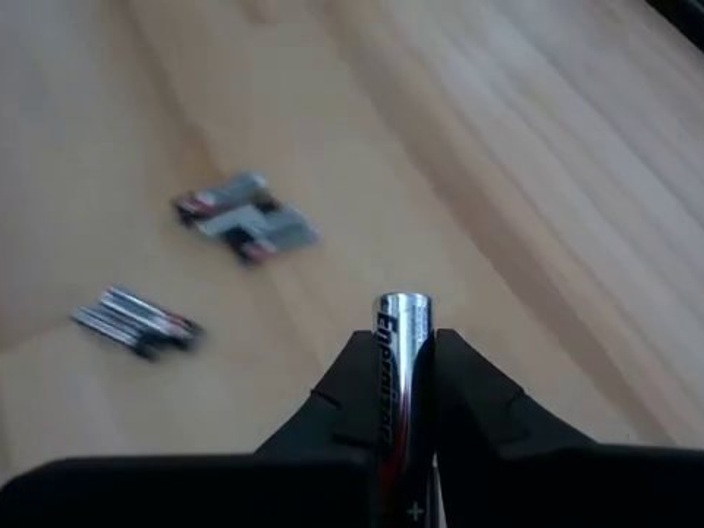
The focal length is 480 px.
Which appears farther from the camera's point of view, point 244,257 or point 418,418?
point 244,257

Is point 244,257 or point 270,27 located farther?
point 270,27

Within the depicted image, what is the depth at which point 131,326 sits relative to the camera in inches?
8.88

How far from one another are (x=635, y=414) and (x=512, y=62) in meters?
0.248

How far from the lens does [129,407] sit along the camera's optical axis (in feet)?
0.705

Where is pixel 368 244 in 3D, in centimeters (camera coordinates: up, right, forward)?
(1.1, 0.9, 26.6)

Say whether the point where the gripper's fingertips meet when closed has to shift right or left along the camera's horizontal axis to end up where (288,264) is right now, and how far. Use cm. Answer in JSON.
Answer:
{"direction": "left", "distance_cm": 4.4}

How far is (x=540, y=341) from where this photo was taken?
0.827ft

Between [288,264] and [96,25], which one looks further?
[96,25]

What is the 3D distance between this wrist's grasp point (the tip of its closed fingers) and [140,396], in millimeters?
158

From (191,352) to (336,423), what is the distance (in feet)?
0.598

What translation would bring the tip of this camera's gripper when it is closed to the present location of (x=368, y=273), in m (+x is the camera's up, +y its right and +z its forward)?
(0.014, -0.001, 0.149)

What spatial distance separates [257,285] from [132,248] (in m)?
0.068

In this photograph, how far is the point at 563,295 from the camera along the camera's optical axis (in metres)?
0.265

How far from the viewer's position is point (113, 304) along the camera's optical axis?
0.231 metres

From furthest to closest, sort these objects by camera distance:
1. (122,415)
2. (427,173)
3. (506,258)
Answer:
(427,173)
(506,258)
(122,415)

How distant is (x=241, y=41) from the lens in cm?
32.3

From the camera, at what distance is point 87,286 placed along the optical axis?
9.34 inches

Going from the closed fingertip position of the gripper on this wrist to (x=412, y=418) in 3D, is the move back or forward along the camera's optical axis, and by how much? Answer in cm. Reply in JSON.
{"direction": "back", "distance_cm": 2.1}

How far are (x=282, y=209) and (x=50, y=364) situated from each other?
13.4 centimetres

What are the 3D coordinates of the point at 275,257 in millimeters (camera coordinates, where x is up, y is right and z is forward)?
(3, -41, 256)

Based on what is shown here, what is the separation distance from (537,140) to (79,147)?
11.10 inches

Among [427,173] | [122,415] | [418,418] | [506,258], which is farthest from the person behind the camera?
[427,173]

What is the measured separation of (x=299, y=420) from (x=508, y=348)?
205mm

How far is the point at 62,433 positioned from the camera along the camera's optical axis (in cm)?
20.7

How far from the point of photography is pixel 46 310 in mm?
230

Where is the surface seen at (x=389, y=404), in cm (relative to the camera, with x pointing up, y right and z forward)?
(-2.6, 0.7, 8.8)
